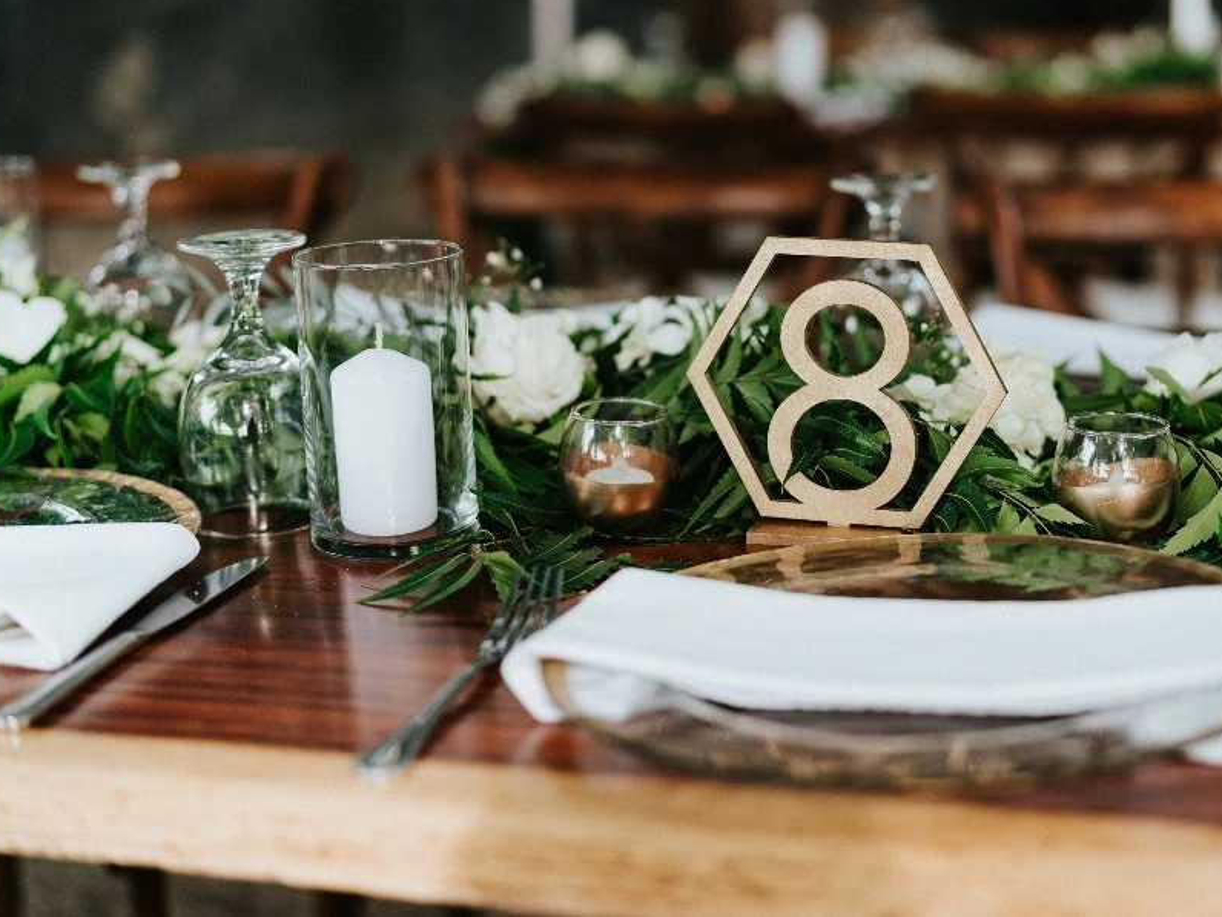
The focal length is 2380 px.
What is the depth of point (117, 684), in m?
1.06
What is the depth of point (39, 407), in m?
1.36
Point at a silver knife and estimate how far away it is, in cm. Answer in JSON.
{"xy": [120, 644], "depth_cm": 108.4}
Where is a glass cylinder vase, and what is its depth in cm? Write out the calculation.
Position in the image: (387, 395)
Endpoints: (378, 241), (393, 558)
Span in the image = √((393 - 378)² + (558 - 241)²) = 317 px
Actual span ≈ 16.1 cm
Distance = focal length · actual span / span in the image = 2380 · 16.1 / 317 = 120.9 cm
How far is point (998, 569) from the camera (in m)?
1.12
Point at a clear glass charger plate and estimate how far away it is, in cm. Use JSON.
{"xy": [924, 736], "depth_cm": 96.5}
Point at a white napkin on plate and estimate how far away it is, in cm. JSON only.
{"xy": [944, 648], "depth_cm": 102.6}
